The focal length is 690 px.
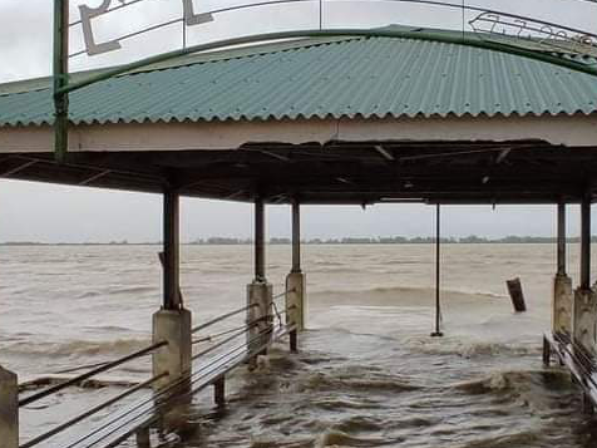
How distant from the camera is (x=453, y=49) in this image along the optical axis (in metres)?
9.14

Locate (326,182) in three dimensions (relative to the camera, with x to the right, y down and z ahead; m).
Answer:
(0.52, -0.74, 12.44)

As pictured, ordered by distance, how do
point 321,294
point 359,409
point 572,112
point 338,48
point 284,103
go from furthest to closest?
point 321,294 → point 359,409 → point 338,48 → point 284,103 → point 572,112

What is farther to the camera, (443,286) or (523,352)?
(443,286)

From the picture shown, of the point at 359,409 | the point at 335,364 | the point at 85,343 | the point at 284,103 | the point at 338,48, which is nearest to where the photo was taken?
the point at 284,103

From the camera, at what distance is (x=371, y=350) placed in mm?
16836

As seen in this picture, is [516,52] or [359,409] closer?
[516,52]

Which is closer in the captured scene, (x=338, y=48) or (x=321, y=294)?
(x=338, y=48)

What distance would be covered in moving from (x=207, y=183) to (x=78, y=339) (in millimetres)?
11485

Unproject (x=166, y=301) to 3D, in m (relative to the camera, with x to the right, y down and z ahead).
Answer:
(-2.27, 1.36, 12.31)

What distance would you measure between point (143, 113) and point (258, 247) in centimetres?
1086

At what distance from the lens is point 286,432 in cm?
996

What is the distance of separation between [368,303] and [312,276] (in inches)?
727

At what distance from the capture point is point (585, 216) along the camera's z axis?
14346 mm

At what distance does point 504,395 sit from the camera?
38.8 ft

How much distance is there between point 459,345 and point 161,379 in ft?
27.3

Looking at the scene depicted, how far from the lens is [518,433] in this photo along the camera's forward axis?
952 centimetres

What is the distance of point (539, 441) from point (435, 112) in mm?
5907

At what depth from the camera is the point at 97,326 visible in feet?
81.4

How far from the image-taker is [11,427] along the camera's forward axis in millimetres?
7112

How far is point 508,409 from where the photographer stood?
10.9 m

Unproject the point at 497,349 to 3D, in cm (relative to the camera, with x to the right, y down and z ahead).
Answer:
(484, 305, 1647)

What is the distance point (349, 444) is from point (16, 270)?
196 ft
